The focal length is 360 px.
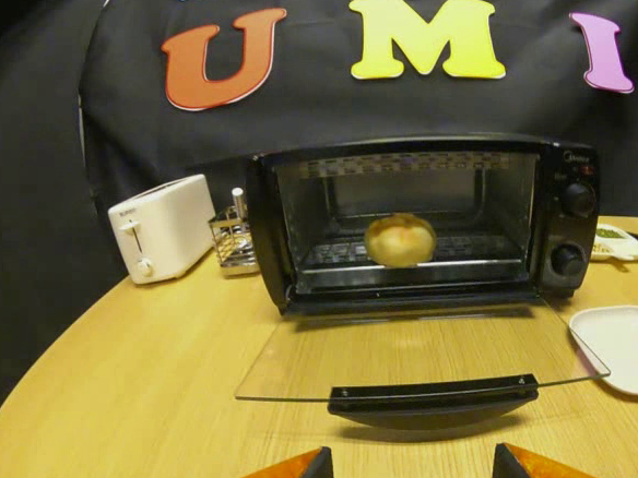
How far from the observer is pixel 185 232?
54.7cm

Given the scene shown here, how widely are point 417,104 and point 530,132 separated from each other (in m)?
0.24

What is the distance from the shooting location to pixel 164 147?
723 millimetres

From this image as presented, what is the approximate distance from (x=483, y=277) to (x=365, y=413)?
20.7 cm

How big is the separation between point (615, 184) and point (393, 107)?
54.8 cm

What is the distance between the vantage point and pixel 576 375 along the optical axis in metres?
0.20

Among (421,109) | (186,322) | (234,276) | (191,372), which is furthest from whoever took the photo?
(421,109)

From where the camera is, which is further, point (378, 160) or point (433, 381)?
point (378, 160)

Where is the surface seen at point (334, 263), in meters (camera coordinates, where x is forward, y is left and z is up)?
(0.381, -0.017, -0.030)

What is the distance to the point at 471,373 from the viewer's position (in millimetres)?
237

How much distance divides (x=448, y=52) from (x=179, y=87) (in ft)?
1.87

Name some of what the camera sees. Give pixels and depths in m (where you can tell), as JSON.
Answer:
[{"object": "black handle", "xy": [433, 393], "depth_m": 0.182}, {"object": "black electric oven", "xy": [486, 214], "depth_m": 0.426}, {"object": "wooden table", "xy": [116, 396]}, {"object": "small wire rack", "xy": [231, 239]}, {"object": "white toaster", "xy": [161, 228], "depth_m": 0.501}]

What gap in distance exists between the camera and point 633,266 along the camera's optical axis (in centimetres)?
33.5

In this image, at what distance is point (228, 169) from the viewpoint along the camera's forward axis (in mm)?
719

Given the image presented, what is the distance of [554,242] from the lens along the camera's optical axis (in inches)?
10.78

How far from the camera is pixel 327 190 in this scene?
0.51m

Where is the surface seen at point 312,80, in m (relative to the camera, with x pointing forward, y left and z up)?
(0.648, 0.036, 0.369)
